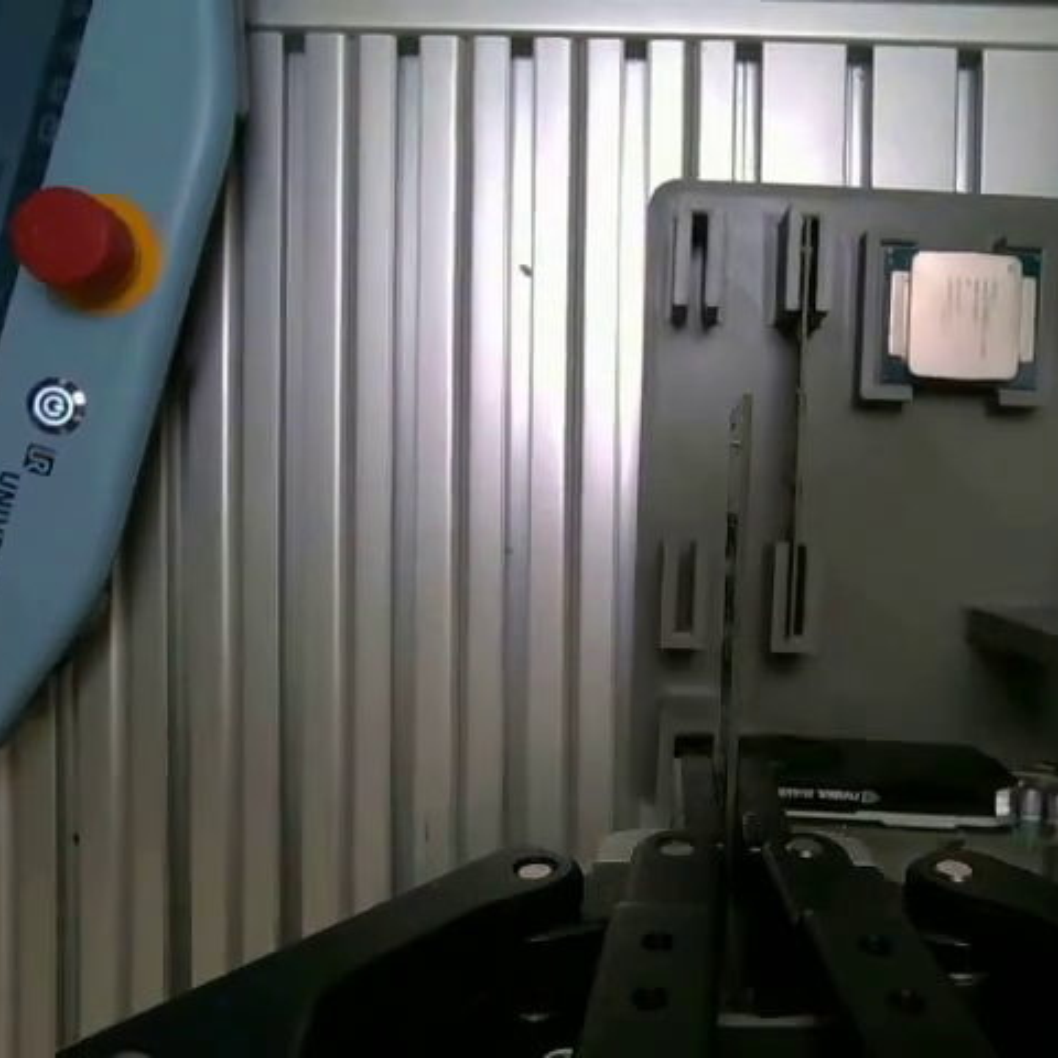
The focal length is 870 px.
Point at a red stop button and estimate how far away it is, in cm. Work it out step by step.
Position in the image: (73, 243)
Opposite edges: (44, 284), (105, 203)
Apparent size = √((105 − 44)² + (284 − 203)²) = 101 px
True size ≈ 2.9 cm
Distance = focal length × true size ÷ apparent size = 870 × 2.9 ÷ 101 = 25.0 cm
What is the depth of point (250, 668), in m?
0.308
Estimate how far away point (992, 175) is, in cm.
30.7
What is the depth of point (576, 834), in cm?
31.4
